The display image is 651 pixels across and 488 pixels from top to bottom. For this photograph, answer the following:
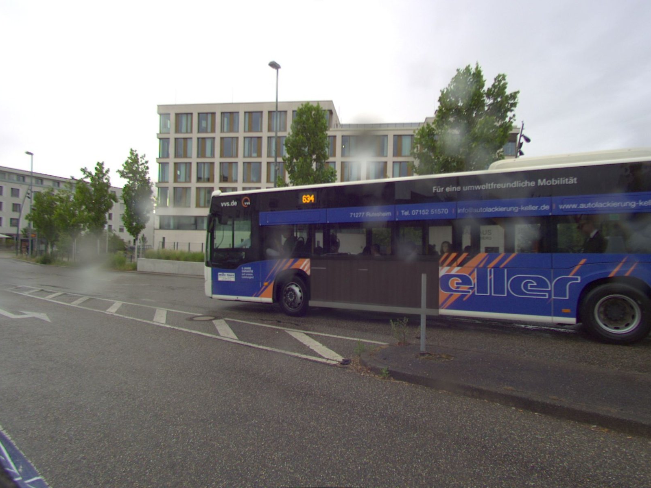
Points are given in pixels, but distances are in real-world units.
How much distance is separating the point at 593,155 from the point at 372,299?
4.42 meters

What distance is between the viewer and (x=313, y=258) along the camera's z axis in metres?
8.50

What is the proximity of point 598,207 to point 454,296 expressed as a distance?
262 cm

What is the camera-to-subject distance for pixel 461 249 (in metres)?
7.25

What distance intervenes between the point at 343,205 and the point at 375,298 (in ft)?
6.28

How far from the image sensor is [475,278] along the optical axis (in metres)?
7.17

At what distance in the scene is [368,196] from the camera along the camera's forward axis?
8127 mm

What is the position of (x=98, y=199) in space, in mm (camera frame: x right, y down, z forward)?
(-16046, -3078, 28541)

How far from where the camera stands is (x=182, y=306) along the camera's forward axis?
35.3 ft

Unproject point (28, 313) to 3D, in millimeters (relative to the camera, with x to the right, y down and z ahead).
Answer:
(-7102, 1625, 9651)

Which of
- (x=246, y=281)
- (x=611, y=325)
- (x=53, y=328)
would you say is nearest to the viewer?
(x=611, y=325)

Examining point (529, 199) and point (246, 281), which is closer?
point (529, 199)

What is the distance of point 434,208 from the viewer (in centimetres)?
748

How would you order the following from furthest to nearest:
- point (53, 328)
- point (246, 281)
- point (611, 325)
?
point (246, 281) → point (53, 328) → point (611, 325)

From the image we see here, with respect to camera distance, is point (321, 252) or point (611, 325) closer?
point (611, 325)

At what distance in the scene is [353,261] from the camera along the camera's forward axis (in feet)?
26.8

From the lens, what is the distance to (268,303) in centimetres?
909

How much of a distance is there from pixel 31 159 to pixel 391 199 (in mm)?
42226

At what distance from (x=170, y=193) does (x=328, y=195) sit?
168 ft

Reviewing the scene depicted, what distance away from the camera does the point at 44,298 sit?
12447 millimetres

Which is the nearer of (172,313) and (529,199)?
(529,199)

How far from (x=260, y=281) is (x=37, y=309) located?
19.6ft

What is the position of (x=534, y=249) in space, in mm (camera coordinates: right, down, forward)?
(3509, 84, 6868)
